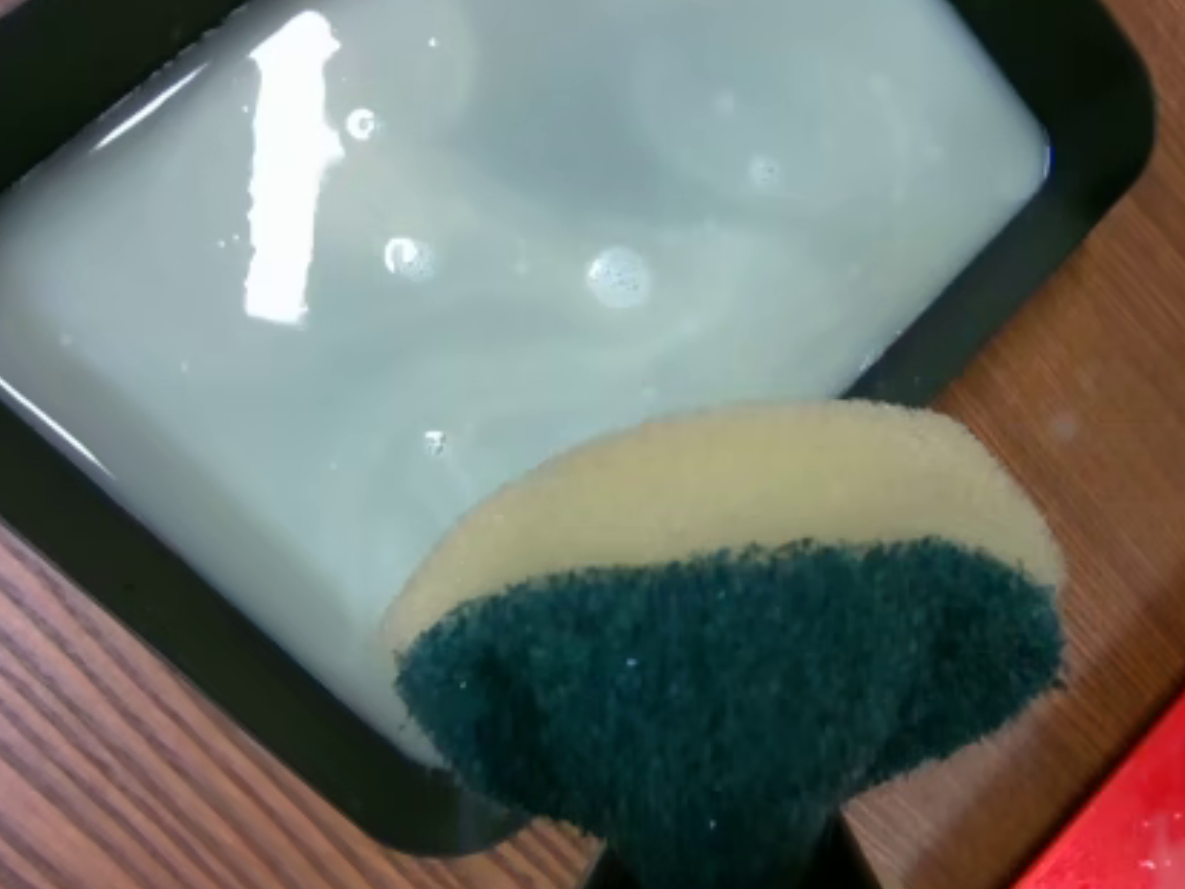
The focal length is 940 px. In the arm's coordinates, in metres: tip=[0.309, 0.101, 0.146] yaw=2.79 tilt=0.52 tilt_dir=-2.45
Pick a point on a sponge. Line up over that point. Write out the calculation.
Sponge: at (734, 654)
Spot straight below the gripper: (726, 814)
Error right in the image ≈ -0.007 m
Error up in the image ≈ 0.023 m
Image right, in the arm's axes = (cos(yaw), sin(yaw)) = (cos(2.79), sin(2.79)) = (-0.939, 0.344)
Image up, in the arm's axes = (-sin(yaw), cos(yaw)) = (-0.344, -0.939)
Move = error right × image right + error up × image up = -0.007 × (-0.939, 0.344) + 0.023 × (-0.344, -0.939) = (-0.001, -0.024) m
Target = tip + move = (0.309, 0.101) + (-0.001, -0.024) = (0.308, 0.077) m
Length of the move = √((-0.001)² + (-0.024)²) = 0.024 m
Lined up before the move (within 0.02 m)? 0.024 ≥ 0.02, so no
